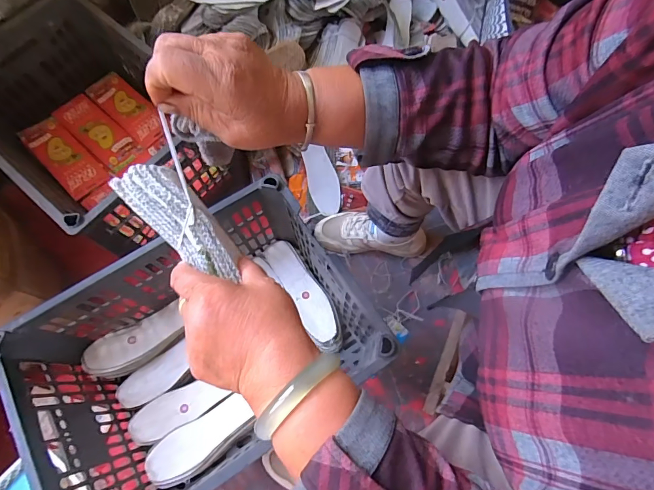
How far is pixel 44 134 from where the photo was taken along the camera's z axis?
2.918 ft

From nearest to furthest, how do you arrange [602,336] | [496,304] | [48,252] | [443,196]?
[602,336]
[496,304]
[443,196]
[48,252]

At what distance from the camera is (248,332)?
0.247 meters

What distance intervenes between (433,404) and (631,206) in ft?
2.051

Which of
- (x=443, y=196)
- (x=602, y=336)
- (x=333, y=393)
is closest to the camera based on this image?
(x=602, y=336)

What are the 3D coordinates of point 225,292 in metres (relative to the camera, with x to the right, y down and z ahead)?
(-0.070, 0.033, 0.253)

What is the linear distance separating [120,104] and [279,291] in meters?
0.898

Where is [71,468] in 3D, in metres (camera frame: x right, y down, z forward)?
(-0.361, 0.317, 0.521)

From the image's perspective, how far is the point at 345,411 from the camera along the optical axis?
9.38 inches

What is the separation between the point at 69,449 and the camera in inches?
21.05

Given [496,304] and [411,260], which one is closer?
[496,304]

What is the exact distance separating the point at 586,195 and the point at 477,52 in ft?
0.544

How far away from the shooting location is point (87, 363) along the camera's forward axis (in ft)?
2.209

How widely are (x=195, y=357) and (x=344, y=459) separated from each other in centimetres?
11.8

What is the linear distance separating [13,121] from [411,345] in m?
1.036

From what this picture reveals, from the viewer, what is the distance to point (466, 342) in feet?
1.343

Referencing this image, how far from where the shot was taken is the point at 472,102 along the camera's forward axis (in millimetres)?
312

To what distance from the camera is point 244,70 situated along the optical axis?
24.7cm

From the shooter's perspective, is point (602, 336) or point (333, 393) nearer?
point (602, 336)

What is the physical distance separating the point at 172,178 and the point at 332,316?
50.9 centimetres

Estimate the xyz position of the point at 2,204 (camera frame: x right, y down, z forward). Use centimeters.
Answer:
(-75.1, -9.5, 85.5)

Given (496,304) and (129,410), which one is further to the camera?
(129,410)

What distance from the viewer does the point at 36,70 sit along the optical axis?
85.3 centimetres
